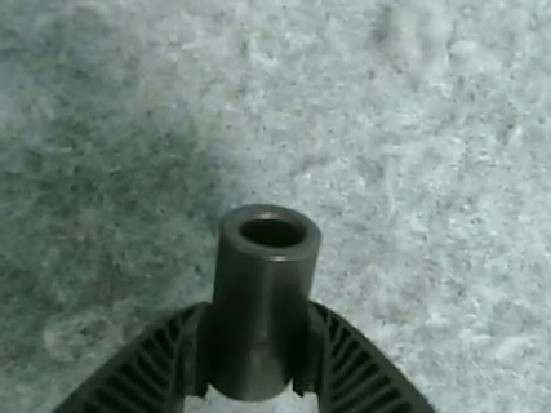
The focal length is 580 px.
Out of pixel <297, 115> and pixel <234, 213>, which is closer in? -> pixel <234, 213>
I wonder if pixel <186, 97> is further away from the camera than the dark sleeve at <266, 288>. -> yes
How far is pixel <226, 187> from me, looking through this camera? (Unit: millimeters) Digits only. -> 158
